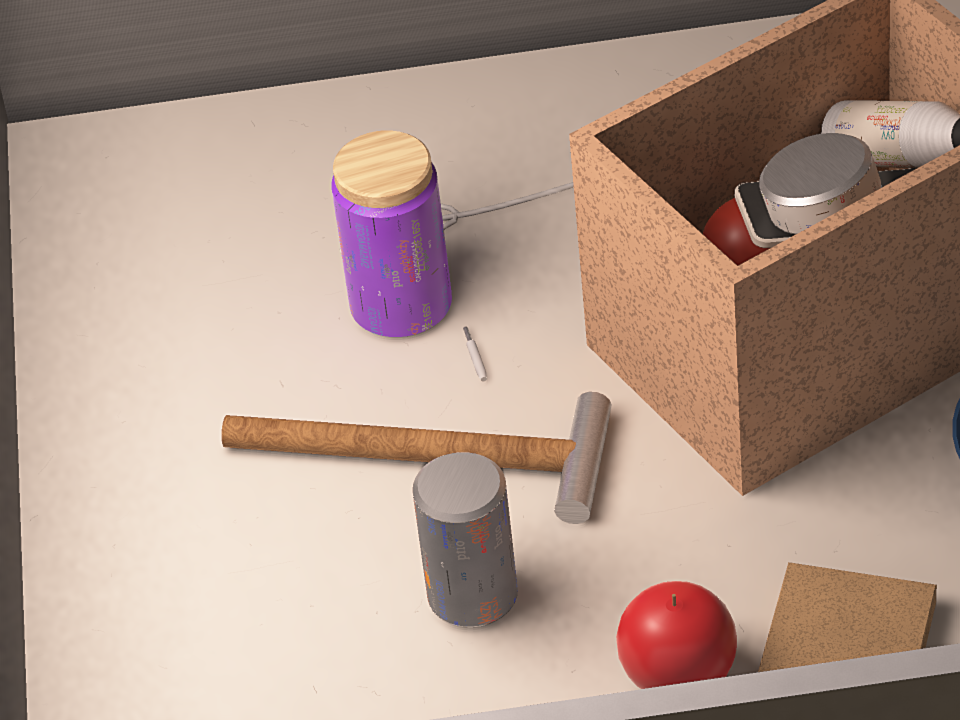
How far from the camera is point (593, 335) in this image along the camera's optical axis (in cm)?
269.0

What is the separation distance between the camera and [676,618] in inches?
94.93

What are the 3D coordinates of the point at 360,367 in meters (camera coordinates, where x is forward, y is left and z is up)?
(2.713, 0.093, -0.006)

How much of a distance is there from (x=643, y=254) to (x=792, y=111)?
20.9cm

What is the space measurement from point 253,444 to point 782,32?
50.4 centimetres

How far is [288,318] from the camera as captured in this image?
2.757 m

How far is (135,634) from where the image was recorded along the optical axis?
2541 mm

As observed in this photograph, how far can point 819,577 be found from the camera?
2.500m

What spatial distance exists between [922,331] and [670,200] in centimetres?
21.5

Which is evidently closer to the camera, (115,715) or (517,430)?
(115,715)

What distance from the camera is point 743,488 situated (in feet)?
8.473

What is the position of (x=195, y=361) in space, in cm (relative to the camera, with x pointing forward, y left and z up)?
(273.2, 22.2, -0.1)

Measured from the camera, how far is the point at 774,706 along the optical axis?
1975 millimetres

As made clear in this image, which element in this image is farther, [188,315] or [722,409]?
[188,315]

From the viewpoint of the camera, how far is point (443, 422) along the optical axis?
2.665 m

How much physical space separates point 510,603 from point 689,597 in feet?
0.514
